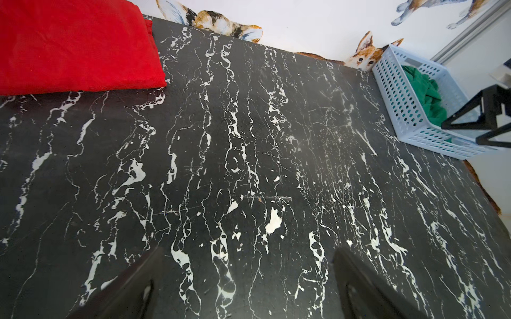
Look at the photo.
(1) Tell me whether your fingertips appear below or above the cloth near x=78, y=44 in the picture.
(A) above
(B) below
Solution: B
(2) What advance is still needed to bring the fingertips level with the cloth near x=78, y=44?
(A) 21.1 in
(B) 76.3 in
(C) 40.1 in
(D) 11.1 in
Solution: D
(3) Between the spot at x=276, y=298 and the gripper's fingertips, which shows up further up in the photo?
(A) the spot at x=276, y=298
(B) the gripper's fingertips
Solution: B
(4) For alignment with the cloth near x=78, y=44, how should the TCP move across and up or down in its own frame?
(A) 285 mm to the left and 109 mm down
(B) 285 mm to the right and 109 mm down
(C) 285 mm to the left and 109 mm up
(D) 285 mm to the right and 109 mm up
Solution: C
